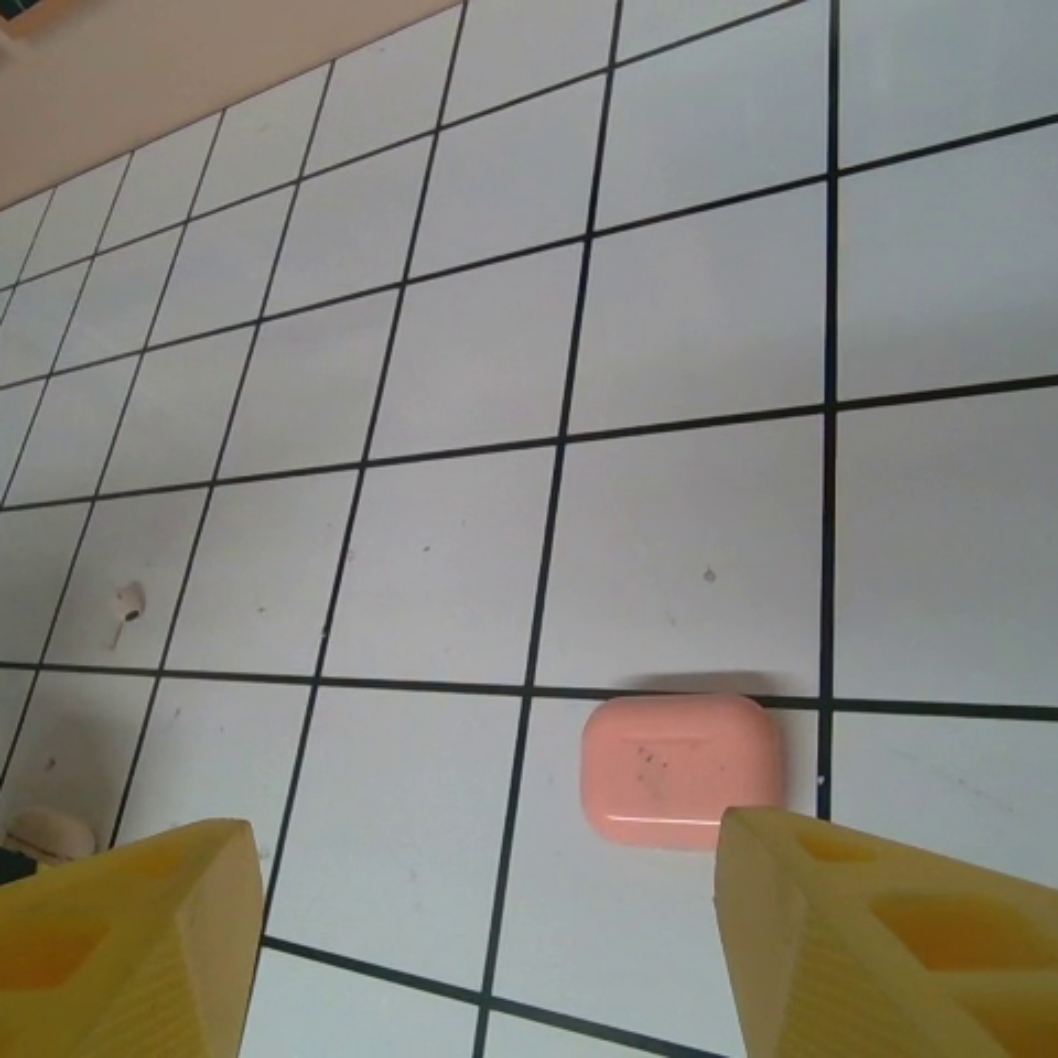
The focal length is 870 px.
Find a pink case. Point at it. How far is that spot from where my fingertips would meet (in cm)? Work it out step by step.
Where the fingertips would meet: pixel (483, 859), depth ≈ 9.3 cm
Pink case: pixel (668, 761), depth ≈ 25.4 cm
Forward = object depth - fingertip depth = 25.4 - 9.3 = 16.1 cm
Right of the fingertips ≈ 5.8 cm
Down from the fingertips ≈ 3.1 cm
Total distance = √(forward² + right² + down²) = √(16.1² + 5.8² + 3.1²) = 17.4 cm
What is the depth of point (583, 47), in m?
0.429
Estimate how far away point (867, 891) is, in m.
0.070
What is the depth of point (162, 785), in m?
0.387
